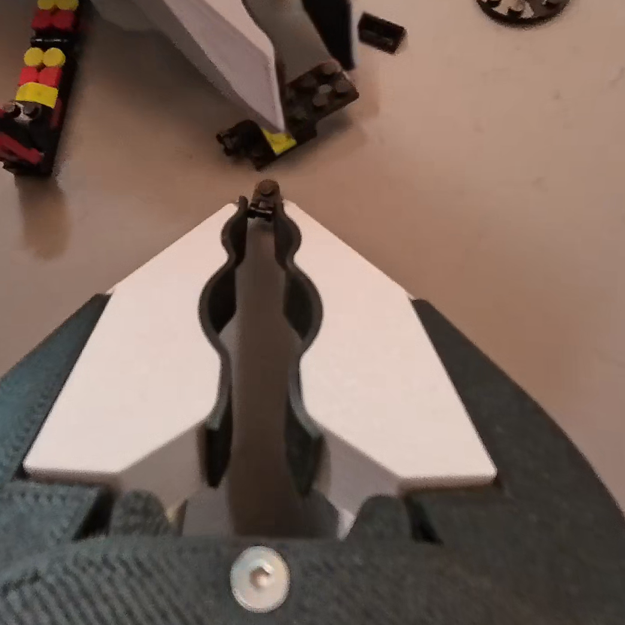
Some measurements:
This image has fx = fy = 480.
The surface at (76, 246) closer than the surface at (217, 471)?
Options: Yes | No
Answer: No
How far is the bench at (560, 231) from the surface at (199, 132)?
Options: 25.1 cm | 12.3 cm
Answer: 12.3 cm
the camera and the bench at (560, 231) more than 7.3 cm apart?
Options: No | Yes
Answer: Yes
Under 4.9 cm from the camera, the surface at (505, 458)?
Options: No | Yes
Answer: No
